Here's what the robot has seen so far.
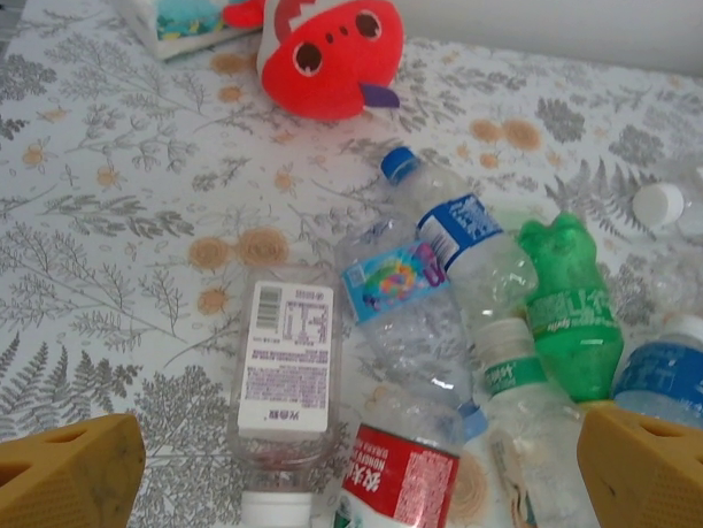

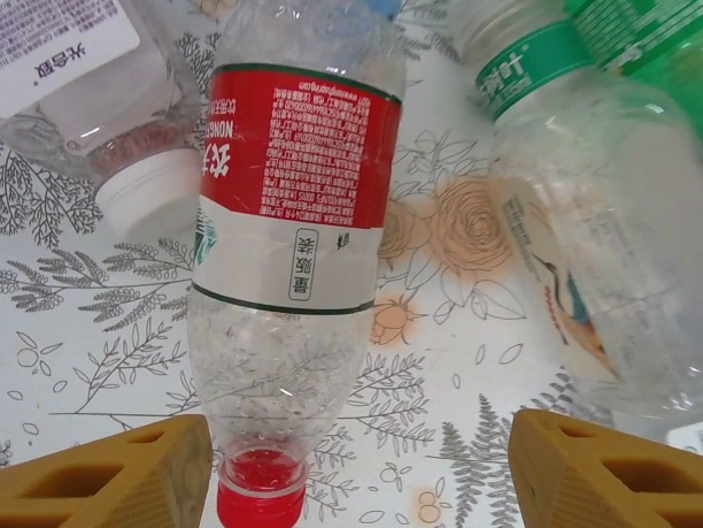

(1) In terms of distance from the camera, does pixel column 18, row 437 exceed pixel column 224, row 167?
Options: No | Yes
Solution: Yes
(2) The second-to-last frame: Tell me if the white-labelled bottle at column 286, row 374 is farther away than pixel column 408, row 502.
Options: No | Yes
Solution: Yes
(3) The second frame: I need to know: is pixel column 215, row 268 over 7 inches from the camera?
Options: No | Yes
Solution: No
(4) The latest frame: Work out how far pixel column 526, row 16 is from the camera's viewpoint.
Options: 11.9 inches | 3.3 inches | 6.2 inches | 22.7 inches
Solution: 6.2 inches
